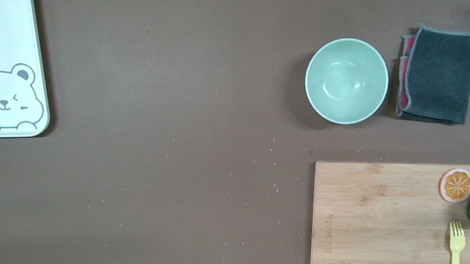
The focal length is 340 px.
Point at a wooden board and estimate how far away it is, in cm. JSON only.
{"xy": [383, 216], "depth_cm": 55.7}
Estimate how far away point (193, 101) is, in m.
0.529
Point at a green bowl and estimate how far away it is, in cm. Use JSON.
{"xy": [346, 74], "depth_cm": 51.6}
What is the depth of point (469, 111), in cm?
54.4
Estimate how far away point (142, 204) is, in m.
0.556
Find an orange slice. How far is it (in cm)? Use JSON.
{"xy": [458, 180], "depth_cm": 54.7}
